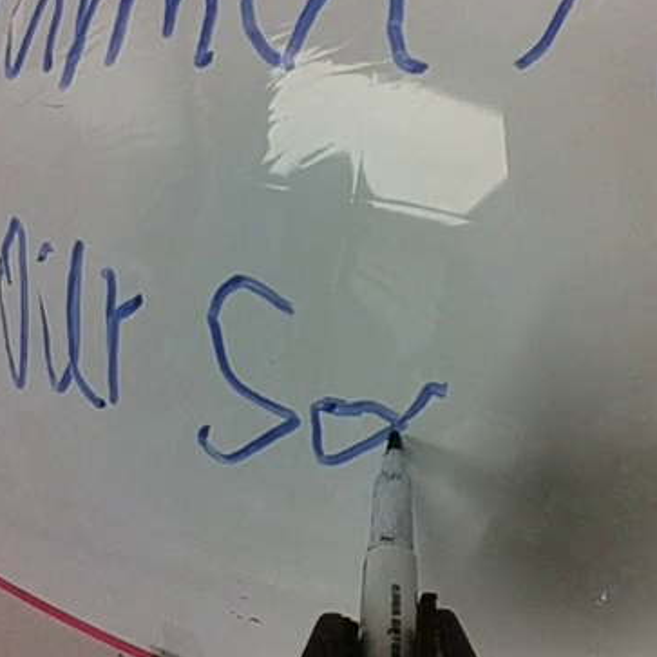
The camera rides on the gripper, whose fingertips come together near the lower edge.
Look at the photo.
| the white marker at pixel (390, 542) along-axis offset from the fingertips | 20 mm |
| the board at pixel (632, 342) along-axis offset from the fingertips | 45 mm |
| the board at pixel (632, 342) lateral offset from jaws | right by 49 mm |
